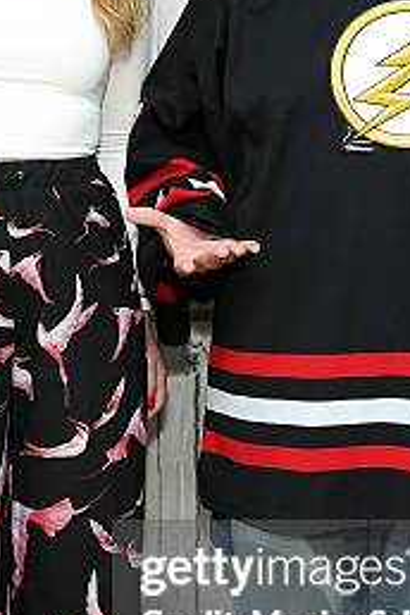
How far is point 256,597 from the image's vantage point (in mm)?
2230

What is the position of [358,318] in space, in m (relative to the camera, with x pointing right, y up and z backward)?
(0.20, -0.01, -2.10)

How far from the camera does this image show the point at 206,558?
250 centimetres

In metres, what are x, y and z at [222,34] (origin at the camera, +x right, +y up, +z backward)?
(0.02, 0.37, -2.17)

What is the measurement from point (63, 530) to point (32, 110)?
1.81 feet

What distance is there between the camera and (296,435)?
6.95 feet

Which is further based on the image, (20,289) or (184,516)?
(184,516)

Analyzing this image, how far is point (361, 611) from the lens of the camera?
7.45 ft

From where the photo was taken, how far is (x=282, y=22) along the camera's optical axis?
213cm

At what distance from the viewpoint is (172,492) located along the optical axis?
8.18 feet

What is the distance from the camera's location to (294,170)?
6.91ft

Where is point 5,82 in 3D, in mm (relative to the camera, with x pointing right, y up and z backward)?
(-258, 291, -2070)

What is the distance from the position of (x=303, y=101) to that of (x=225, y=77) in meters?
0.13

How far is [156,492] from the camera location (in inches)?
98.1

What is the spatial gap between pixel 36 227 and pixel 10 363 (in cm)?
18

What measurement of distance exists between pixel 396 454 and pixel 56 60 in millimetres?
682

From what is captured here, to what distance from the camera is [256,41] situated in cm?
213

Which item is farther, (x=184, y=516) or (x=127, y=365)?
(x=184, y=516)

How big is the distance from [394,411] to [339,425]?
8cm

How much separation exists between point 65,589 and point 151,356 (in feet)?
1.18

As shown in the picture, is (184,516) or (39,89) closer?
(39,89)
